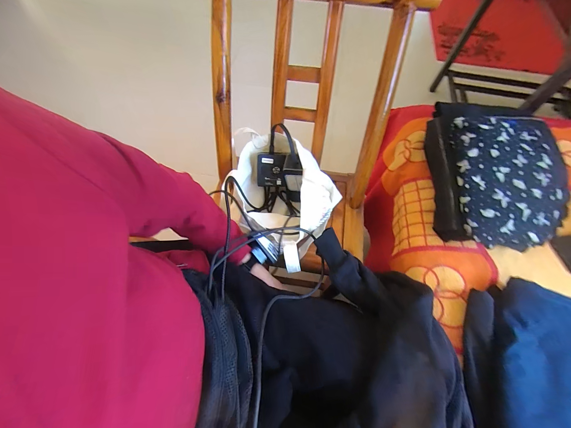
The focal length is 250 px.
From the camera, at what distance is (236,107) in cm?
93.1

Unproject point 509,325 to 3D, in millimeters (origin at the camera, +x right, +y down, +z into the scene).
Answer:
(353, 176, 391)

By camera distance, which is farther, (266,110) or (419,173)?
(266,110)

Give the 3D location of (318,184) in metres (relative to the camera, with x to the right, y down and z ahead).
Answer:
(0.067, -0.062, 0.515)

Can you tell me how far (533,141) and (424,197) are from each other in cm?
22.8

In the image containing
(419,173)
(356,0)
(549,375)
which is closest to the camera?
(549,375)

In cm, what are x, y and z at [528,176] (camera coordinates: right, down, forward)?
(45.4, -7.1, 46.3)

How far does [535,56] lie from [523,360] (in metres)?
1.86

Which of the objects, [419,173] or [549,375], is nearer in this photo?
[549,375]

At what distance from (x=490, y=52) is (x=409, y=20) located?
169.0 centimetres

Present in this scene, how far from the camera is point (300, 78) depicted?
1.714ft

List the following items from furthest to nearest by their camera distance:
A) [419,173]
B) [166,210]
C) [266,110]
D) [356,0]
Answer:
[266,110] → [419,173] → [356,0] → [166,210]

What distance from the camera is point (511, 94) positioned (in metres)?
1.24

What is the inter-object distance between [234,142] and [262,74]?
0.979 ft

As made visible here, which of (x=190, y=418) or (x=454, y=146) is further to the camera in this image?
(x=454, y=146)

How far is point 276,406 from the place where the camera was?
0.33 m

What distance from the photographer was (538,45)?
1.40 m

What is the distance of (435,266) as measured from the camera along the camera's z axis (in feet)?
1.57

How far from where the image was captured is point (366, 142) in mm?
525

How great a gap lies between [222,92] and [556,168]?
0.67m

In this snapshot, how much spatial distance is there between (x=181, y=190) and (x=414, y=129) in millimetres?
601

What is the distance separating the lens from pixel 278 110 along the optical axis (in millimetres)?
577

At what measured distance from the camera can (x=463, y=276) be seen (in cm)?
45.8
